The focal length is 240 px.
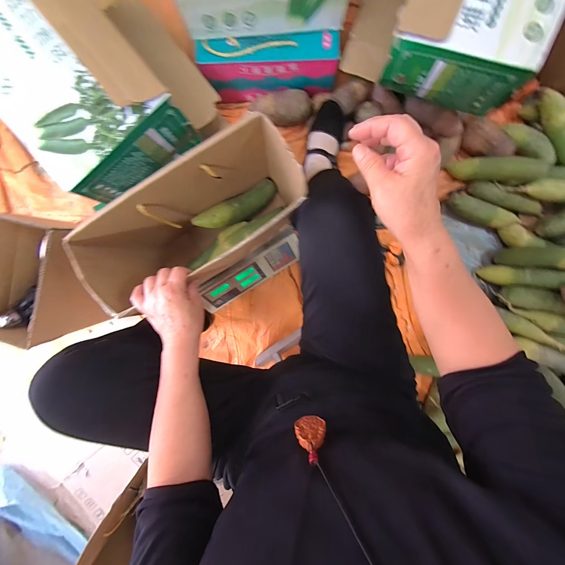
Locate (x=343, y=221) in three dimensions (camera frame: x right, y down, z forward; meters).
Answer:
(0.080, -0.081, 0.318)

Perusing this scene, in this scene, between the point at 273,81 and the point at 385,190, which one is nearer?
the point at 385,190

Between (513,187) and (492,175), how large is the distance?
0.065 metres

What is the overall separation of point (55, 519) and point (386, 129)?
1.402m

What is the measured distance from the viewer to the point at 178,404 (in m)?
0.319

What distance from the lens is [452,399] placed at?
10.25 inches

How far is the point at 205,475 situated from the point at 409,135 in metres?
0.460

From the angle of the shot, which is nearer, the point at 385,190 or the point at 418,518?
the point at 418,518

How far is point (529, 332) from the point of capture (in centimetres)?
63.0

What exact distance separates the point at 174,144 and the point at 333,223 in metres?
0.436

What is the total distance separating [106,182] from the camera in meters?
0.495

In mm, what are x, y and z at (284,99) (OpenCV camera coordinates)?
(5, -480, 628)

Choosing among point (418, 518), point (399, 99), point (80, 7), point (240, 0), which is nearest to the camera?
point (418, 518)

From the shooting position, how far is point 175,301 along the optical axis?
33.9cm

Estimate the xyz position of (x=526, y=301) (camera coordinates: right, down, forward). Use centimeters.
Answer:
(64.3, 5.0, 63.3)

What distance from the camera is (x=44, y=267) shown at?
48.6cm

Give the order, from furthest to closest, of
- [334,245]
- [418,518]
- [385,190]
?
[334,245] → [385,190] → [418,518]

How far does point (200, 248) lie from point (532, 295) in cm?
88.8

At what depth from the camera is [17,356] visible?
2.696 feet

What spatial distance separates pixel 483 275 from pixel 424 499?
30.04 inches

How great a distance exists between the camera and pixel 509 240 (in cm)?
70.3

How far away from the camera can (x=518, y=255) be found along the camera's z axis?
2.102 ft
